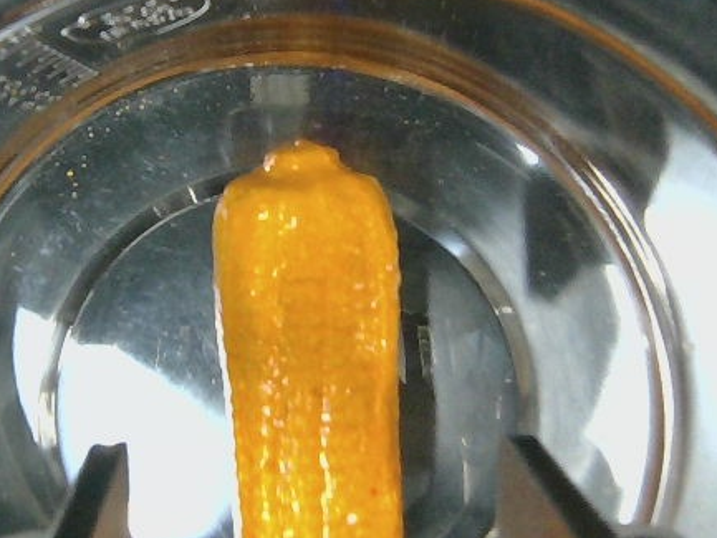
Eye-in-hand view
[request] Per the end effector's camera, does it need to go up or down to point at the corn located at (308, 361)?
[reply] up
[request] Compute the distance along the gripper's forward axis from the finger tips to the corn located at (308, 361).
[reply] 2.6 cm
